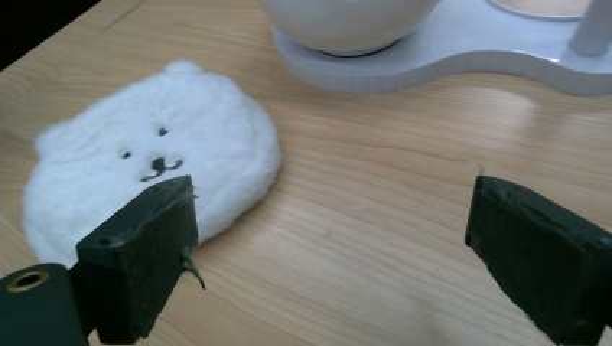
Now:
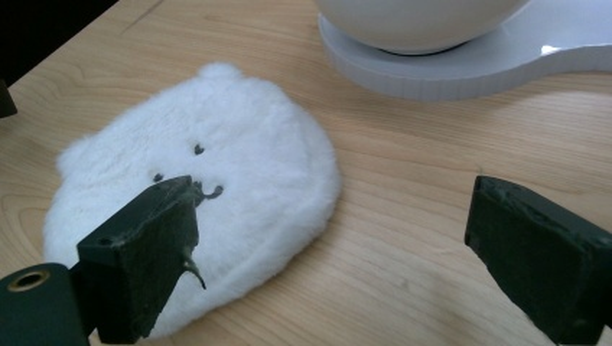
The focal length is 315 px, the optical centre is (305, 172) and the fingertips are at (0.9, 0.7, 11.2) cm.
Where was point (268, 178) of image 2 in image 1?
[219, 151]
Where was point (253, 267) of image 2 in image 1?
[204, 221]
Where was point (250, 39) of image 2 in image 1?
[214, 43]
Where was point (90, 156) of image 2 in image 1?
[65, 138]
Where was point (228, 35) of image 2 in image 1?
[195, 39]
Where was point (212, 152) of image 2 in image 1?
[174, 133]
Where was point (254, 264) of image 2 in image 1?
[205, 218]
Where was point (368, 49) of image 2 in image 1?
[311, 52]
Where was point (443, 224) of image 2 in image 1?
[361, 187]
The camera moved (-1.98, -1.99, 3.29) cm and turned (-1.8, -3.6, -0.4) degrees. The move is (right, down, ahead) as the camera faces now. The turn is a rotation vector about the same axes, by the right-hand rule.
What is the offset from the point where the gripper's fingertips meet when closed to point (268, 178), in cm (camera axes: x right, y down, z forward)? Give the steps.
Same point in image 1: (219, 151)
Lens distortion: small
With the camera's turn undone = (219, 151) rotated by (1.8, 3.6, 0.4) degrees = (240, 141)
Parallax in y = 141 − 178 = -37 px
Pixels from centre = 141 − 172 = -31 px
Depth = (focal length × move down − pixels from centre × move ahead) ÷ parallax = (315 × (-1.99) − (-31) × 3.29) ÷ (-37) = (-626.85 − (-101.99)) ÷ (-37) = -524.86 ÷ (-37) = 14.2 cm
Right of the camera = (x − centre x) × depth ÷ focal length = (268 − 305) × 14.2 ÷ 315 = -1.7 cm
Down from the camera = (y − centre y) × depth ÷ focal length = (178 − 172) × 14.2 ÷ 315 = 0.3 cm
From the fingertips = (right, down, depth) − fingertips = (-1.7, 0.3, 14.2) − (0.9, 0.7, 11.2) = (-2.6, -0.4, 3.0) cm
Would the fingertips close on that exact spot? no
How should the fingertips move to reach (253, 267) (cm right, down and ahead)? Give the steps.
Same point in image 1: (204, 221)
Lens distortion: small
With the camera's turn undone = (204, 221) rotated by (1.8, 3.6, 0.4) degrees = (226, 210)
Parallax in y = 210 − 267 = -57 px
Pixels from centre = 210 − 172 = 38 px
Depth = (focal length × move down − pixels from centre × move ahead) ÷ parallax = (315 × (-1.99) − 38 × 3.29) ÷ (-57) = (-626.85 − 125.02) ÷ (-57) = -751.87 ÷ (-57) = 13.2 cm
Right of the camera = (x − centre x) × depth ÷ focal length = (253 − 305) × 13.2 ÷ 315 = -2.2 cm
Down from the camera = (y − centre y) × depth ÷ focal length = (267 − 172) × 13.2 ÷ 315 = 4.0 cm
From the fingertips = (right, down, depth) − fingertips = (-2.2, 4.0, 13.2) − (0.9, 0.7, 11.2) = (-3.1, 3.3, 2.0) cm
Would the fingertips close on that exact spot? no
